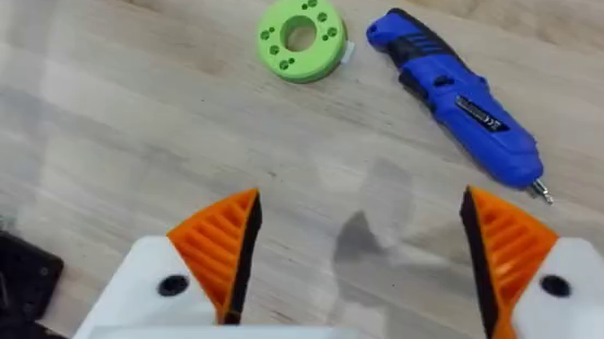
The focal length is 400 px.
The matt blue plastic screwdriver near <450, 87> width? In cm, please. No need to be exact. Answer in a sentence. The physical width of the matt blue plastic screwdriver near <450, 87> comes out to 5 cm.
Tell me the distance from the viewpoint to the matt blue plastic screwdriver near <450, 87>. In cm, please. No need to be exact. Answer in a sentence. The matt blue plastic screwdriver near <450, 87> lies at roughly 34 cm from the camera.
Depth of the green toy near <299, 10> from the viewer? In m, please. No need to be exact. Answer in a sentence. The green toy near <299, 10> has a depth from the camera of 0.40 m.
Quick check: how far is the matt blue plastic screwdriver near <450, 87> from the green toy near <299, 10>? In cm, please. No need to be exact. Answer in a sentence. The 3D distance between the matt blue plastic screwdriver near <450, 87> and the green toy near <299, 10> comes to 17 cm.
